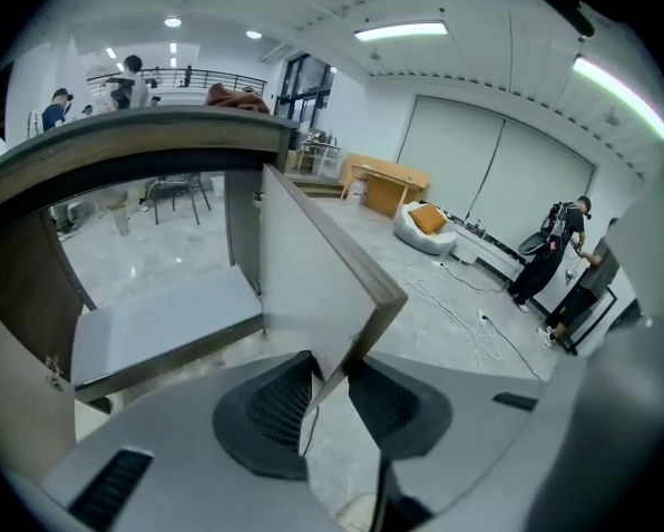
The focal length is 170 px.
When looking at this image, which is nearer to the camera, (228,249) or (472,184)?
(228,249)

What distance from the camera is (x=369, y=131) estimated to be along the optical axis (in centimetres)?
313.0

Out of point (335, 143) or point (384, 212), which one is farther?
point (335, 143)

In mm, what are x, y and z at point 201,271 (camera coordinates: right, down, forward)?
(-801, 33, 875)

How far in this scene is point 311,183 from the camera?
3.080 meters

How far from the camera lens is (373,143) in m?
3.176

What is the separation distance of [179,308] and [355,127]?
4.547 meters

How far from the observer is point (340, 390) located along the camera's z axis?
57.3 cm

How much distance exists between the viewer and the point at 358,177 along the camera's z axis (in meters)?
3.097

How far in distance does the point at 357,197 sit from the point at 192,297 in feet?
10.295

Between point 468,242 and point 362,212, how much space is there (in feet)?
5.930

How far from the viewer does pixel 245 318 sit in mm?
502

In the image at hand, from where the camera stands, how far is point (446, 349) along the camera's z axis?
0.843m

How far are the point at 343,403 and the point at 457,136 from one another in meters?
3.973

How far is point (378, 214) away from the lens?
2.976 metres

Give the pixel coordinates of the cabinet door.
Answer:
(302, 281)

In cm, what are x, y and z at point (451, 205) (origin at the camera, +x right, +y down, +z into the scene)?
(220.7, -111.1, 264.8)

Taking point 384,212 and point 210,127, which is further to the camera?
point 384,212
